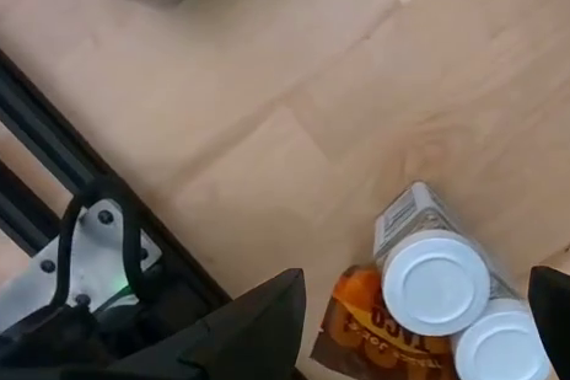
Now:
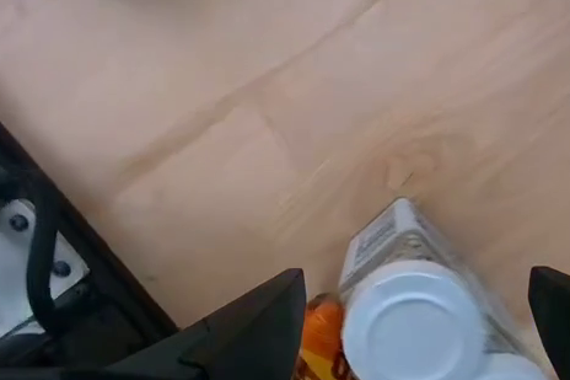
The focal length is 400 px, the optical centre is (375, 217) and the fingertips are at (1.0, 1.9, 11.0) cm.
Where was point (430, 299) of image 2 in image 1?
[448, 257]
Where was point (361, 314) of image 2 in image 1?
[396, 271]
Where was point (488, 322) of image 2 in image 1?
[493, 278]
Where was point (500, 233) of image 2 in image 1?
[501, 206]
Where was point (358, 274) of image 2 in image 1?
[389, 244]
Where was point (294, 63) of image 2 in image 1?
[321, 73]
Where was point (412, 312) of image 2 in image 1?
[434, 267]
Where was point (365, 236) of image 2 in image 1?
[390, 214]
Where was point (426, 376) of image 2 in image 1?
[446, 316]
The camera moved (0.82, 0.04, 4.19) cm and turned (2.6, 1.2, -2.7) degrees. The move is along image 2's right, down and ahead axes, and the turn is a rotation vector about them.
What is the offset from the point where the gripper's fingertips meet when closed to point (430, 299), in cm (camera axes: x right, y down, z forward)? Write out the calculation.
Same point in image 1: (448, 257)
Lens distortion: small
Without the rotation = (448, 257) rotated by (-2.6, -1.2, 2.7) degrees = (437, 278)
Disparity in y = 278 − 299 = -21 px
Pixels from centre = 278 − 217 = 61 px
Depth = (focal length × move down − pixels from centre × move ahead) ÷ disparity = (400 × 0.04 − 61 × 4.19) ÷ (-21) = (16 − 255.59) ÷ (-21) = -239.59 ÷ (-21) = 11.4 cm
Right of the camera = (x − centre x) × depth ÷ focal length = (430 − 375) × 11.4 ÷ 400 = 1.6 cm
Down from the camera = (y − centre y) × depth ÷ focal length = (299 − 217) × 11.4 ÷ 400 = 2.3 cm
From the fingertips = (right, down, depth) − fingertips = (1.6, 2.3, 11.4) − (1.0, 1.9, 11.0) = (0.6, 0.4, 0.4) cm
If I closed now, would that point be between the fingertips? yes
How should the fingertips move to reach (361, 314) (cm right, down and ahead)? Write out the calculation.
Same point in image 1: (396, 271)
Lens distortion: small
Without the rotation = (396, 271) rotated by (-2.6, -1.2, 2.7) degrees = (385, 290)
Disparity in x = 385 − 361 = 24 px
Pixels from centre = 385 − 375 = 10 px
Depth = (focal length × move right − pixels from centre × move ahead) ÷ disparity = (400 × 0.82 − 10 × 4.19) ÷ 24 = (328 − 41.9) ÷ 24 = 286.1 ÷ 24 = 11.9 cm
Right of the camera = (x − centre x) × depth ÷ focal length = (361 − 375) × 11.9 ÷ 400 = -0.4 cm
Down from the camera = (y − centre y) × depth ÷ focal length = (314 − 217) × 11.9 ÷ 400 = 2.9 cm
From the fingertips = (right, down, depth) − fingertips = (-0.4, 2.9, 11.9) − (1.0, 1.9, 11.0) = (-1.4, 1.0, 0.9) cm
If I closed now, would that point be between the fingertips? maybe
